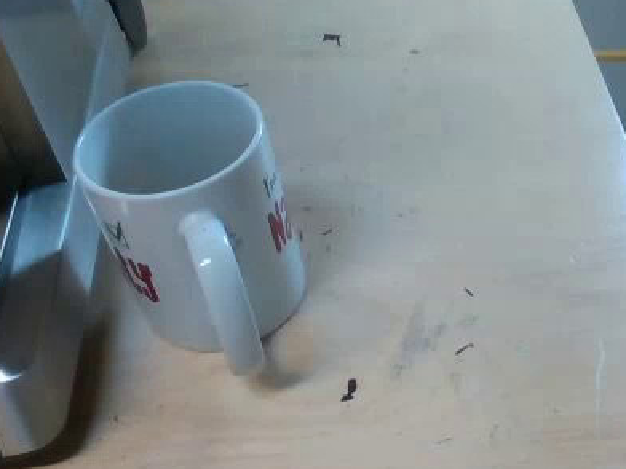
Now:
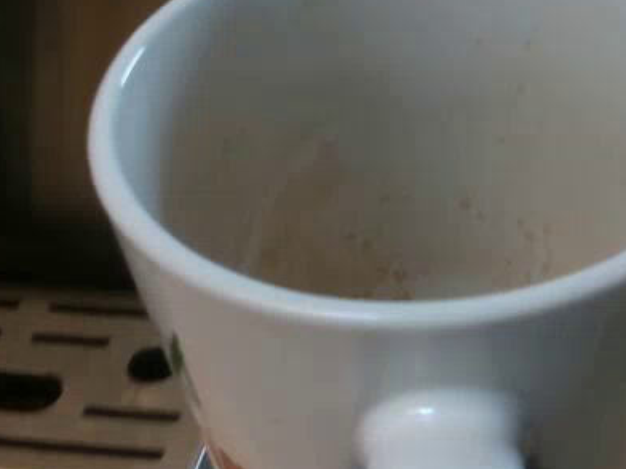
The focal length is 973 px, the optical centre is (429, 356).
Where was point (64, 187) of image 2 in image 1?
out of view
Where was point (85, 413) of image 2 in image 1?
out of view
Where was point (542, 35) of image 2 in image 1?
out of view
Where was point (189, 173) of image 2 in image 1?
out of view
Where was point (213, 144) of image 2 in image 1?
out of view
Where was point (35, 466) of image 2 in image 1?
out of view
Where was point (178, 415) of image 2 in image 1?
out of view
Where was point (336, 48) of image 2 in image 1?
out of view
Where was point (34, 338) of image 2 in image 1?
out of view
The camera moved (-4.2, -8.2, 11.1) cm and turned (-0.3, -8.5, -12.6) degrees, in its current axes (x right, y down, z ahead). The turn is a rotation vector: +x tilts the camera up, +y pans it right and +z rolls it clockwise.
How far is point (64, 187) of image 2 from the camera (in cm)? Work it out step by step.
In image 1: out of view, so can't triangulate
Estimated depth ≈ 36.8 cm
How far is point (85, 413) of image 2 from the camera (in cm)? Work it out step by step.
In image 1: out of view, so can't triangulate
Estimated depth ≈ 33.3 cm
